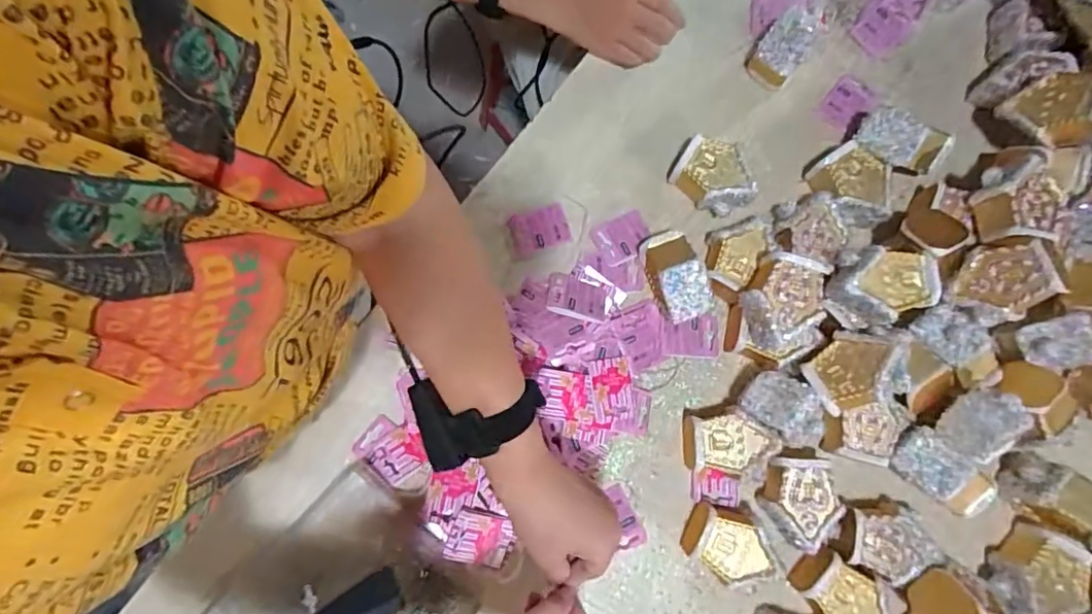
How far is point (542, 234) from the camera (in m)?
0.61
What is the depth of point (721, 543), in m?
0.52
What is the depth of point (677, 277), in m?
0.54
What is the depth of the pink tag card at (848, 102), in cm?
63.7
